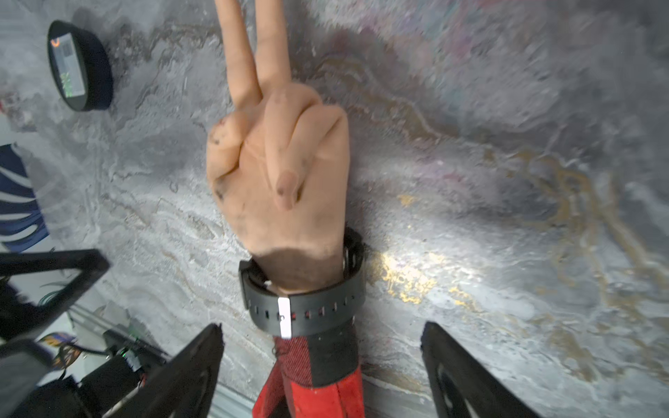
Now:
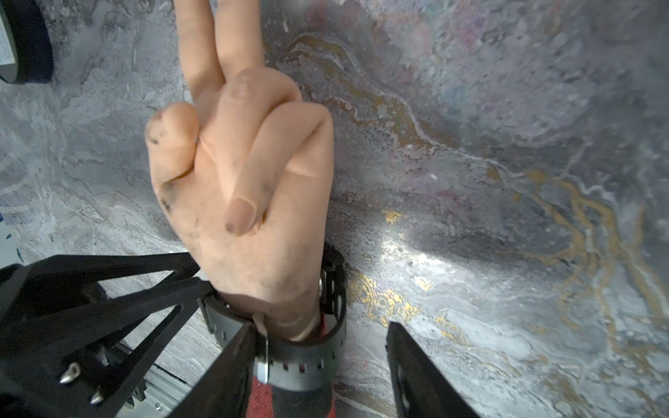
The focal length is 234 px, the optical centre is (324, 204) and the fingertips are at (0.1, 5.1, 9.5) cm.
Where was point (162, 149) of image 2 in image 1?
[220, 149]
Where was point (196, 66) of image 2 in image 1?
[241, 86]
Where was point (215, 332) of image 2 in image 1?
[256, 313]
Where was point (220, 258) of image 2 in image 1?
[262, 234]
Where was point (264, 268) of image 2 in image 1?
[299, 237]
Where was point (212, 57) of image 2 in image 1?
[253, 81]
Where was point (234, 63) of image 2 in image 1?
[271, 83]
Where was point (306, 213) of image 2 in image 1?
[331, 189]
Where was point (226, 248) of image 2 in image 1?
[268, 225]
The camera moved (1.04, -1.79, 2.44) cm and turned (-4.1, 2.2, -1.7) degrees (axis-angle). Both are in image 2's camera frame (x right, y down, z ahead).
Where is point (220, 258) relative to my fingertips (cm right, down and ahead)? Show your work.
Same point in image 1: (262, 234)
Lens distortion: small
With the camera's turn undone = (262, 234) rotated by (4.1, -2.2, 1.7) degrees = (252, 215)
Shift in y = 215 - 258 = -43 px
Pixels from centre = 215 - 204 = 11 px
Depth = (focal length * move down - pixels from centre * move ahead) / shift = (234 * (-1.79) - 11 * 2.44) / (-43) = (-418.86 - 26.84) / (-43) = -445.7 / (-43) = 10.4 cm
Right of the camera ≈ -4.6 cm
Down from the camera ≈ 2.2 cm
From the fingertips = (right, down, depth) - fingertips = (-4.6, 2.2, 10.4) - (0.1, 5.1, 9.5) = (-4.7, -2.9, 0.9) cm
Would closing now pinch that exact spot? no
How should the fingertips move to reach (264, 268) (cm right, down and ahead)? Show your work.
Same point in image 1: (299, 237)
Lens distortion: small
With the camera's turn undone = (299, 237) rotated by (4.1, -2.2, 1.7) degrees = (289, 219)
Shift in y = 219 - 268 = -49 px
Pixels from centre = 219 - 204 = 15 px
Depth = (focal length * move down - pixels from centre * move ahead) / shift = (234 * (-1.79) - 15 * 2.44) / (-49) = (-418.86 - 36.6) / (-49) = -455.46 / (-49) = 9.3 cm
Right of the camera = (x - centre x) * depth / focal length = (264 - 324) * 9.3 / 234 = -2.4 cm
Down from the camera = (y - centre y) * depth / focal length = (268 - 204) * 9.3 / 234 = 2.5 cm
From the fingertips = (right, down, depth) - fingertips = (-2.4, 2.5, 9.3) - (0.1, 5.1, 9.5) = (-2.5, -2.6, -0.2) cm
Would closing now pinch that exact spot? no
